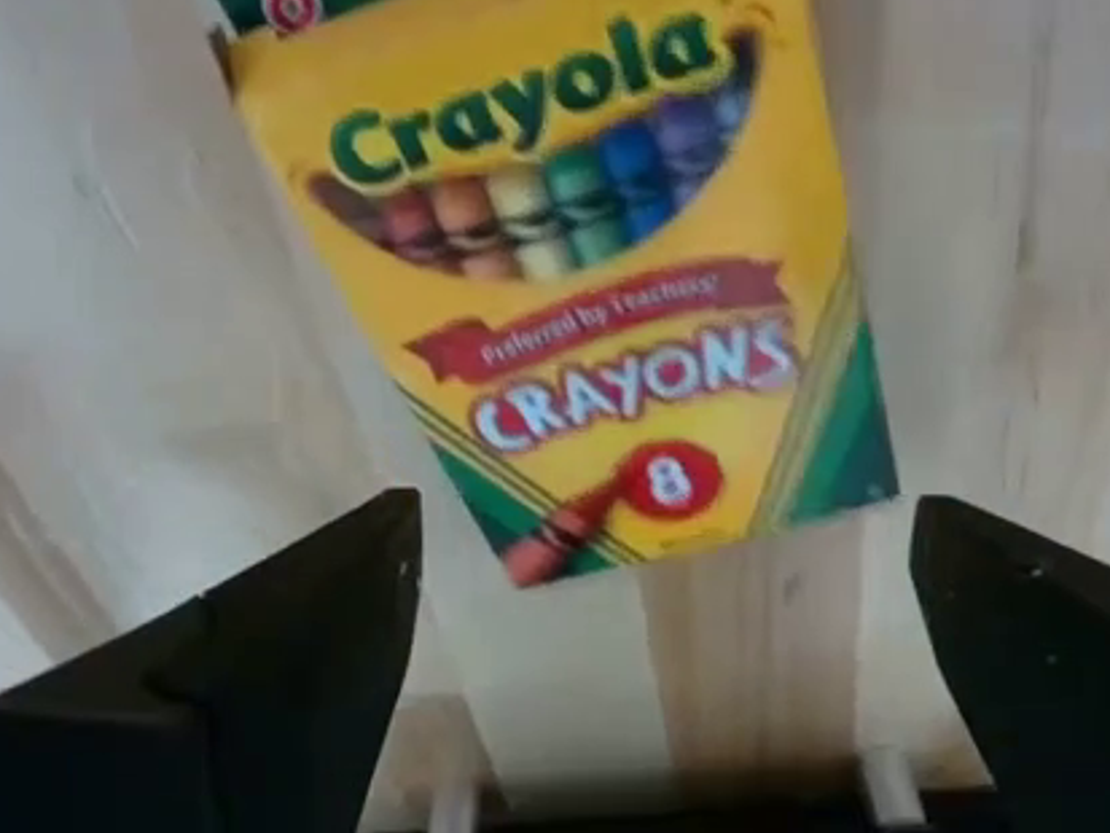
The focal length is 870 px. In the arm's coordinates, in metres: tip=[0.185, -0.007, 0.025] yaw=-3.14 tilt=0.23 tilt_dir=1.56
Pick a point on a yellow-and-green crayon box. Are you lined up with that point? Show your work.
Yellow-and-green crayon box: pixel (544, 135)
Going straight down, the gripper lands at: (659, 392)
Offset right in the picture ≈ -0.017 m
Offset up in the picture ≈ 0.040 m
Picture right, in the arm's axes = (cos(yaw), sin(yaw)) = (cos(-3.14), sin(-3.14)) = (-1.000, -0.002)
Picture up, in the arm's axes = (-sin(yaw), cos(yaw)) = (0.002, -1.000)
Move = offset right * picture right + offset up * picture up = -0.017 * (-1.000, -0.002) + 0.040 * (0.002, -1.000) = (0.017, -0.040) m
New position = tip + move = (0.185, -0.007) + (0.017, -0.040) = (0.202, -0.047) m
Length of the move = sqrt(0.017^2 + (-0.040)^2) = 0.043 m
Lined up (within 0.02 m)? 0.043 >= 0.02, so no
